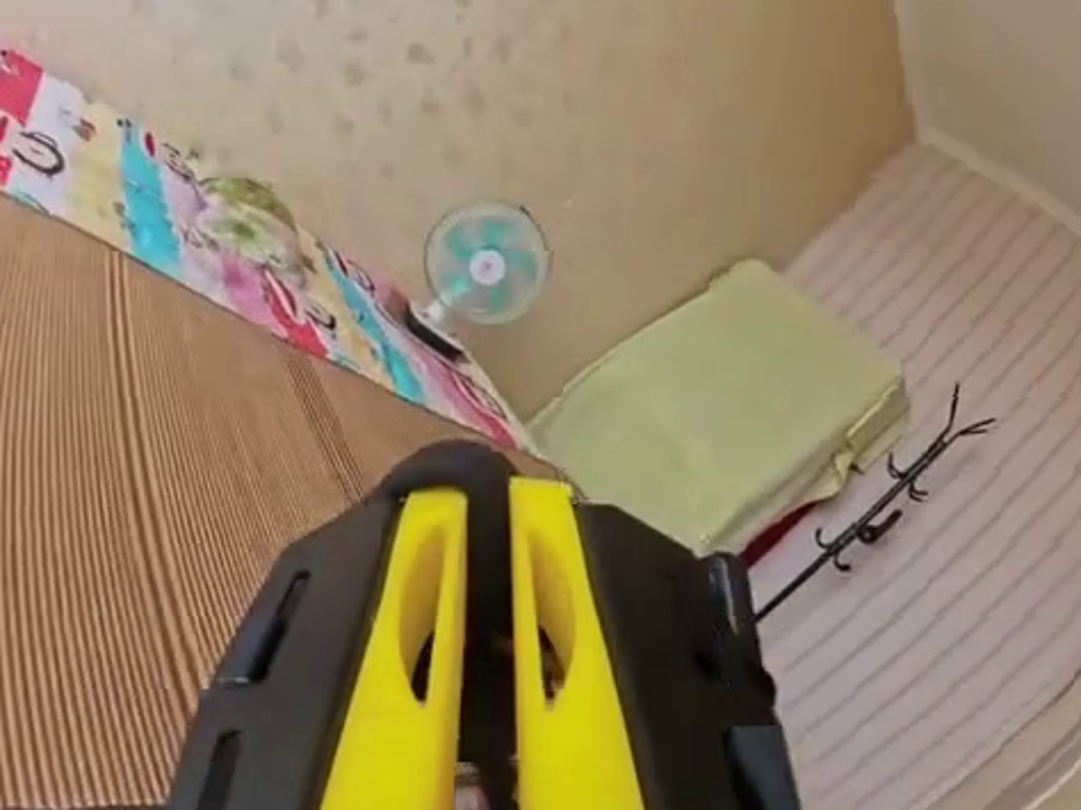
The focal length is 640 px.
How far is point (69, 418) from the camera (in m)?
0.576
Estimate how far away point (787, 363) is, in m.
2.481
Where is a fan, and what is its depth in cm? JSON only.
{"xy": [486, 261], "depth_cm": 186.5}
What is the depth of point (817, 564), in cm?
247.5
